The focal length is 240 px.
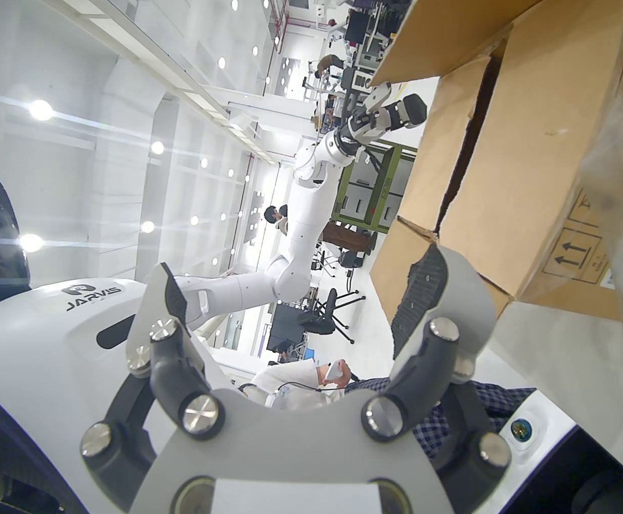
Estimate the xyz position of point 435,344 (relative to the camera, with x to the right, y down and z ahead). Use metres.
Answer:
(0.036, 0.026, 0.072)

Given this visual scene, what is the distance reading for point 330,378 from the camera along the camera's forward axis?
1037mm

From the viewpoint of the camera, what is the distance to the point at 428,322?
0.077m

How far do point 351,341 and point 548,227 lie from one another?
308.4 centimetres

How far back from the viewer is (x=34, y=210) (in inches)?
104.70

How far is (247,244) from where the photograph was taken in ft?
22.481

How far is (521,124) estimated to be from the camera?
181 mm

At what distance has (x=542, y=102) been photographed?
163 mm

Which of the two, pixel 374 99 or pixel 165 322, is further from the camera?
pixel 374 99

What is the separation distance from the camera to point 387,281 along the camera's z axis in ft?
1.362

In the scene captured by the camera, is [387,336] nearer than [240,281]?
No

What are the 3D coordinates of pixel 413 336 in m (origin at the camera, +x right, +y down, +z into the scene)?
(0.033, 0.026, 0.079)

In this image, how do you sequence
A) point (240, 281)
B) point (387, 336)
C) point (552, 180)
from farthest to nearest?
point (387, 336), point (240, 281), point (552, 180)

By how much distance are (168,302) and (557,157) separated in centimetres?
24.2

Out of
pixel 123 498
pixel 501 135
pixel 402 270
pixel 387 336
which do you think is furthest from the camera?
pixel 387 336

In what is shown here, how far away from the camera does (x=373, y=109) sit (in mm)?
387

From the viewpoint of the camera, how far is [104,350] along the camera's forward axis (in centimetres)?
25.6

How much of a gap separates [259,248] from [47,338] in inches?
265.41

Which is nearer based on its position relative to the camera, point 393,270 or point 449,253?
point 449,253

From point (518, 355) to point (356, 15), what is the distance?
15.071 feet

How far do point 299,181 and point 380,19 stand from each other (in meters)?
4.088

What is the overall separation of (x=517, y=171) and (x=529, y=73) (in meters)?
0.083

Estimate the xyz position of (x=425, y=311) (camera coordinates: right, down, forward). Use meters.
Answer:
(0.037, 0.018, 0.081)
